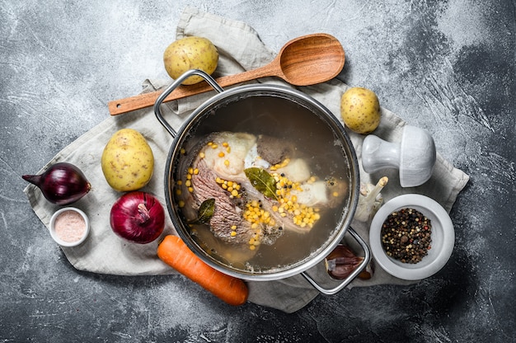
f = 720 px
Is the wooden spoon the larger one, or is the beige linen cloth? Reply in plain English.
The beige linen cloth wins.
Does the white ceramic bowl at pixel [437, 237] surpass 60mm in width? Reply YES or NO.
YES.
Determine the distance from the carrot at pixel [201, 271] to the metal cooking pot at pixel [269, 122]. Reply in plain English.
roughly 226mm
Is the width of the metal cooking pot above 400mm? Reply YES or NO.
NO.
Check the length of the carrot. Reply in plain English.
around 139mm
need width of the beige linen cloth
Reply in plain English.
Looks like 399mm.
